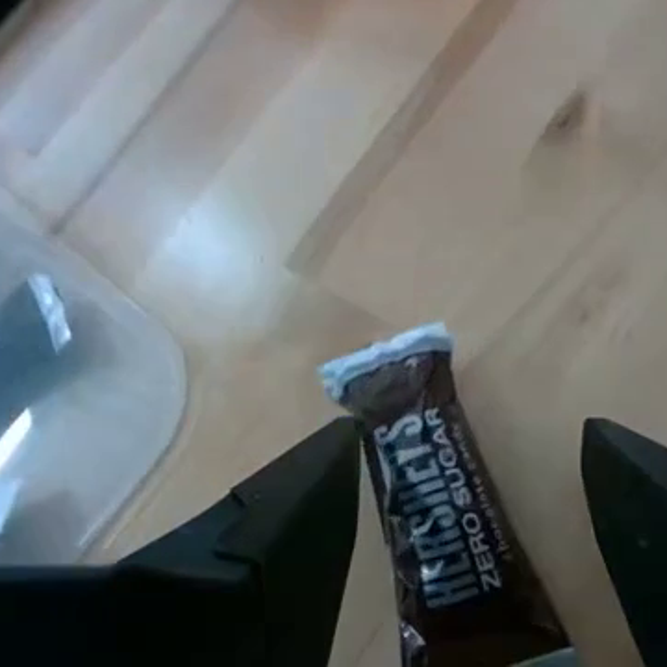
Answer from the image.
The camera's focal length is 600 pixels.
To point right at the dark brown candy bar at (473, 603), I need to shift 0.1 cm to the left and 2.2 cm down.
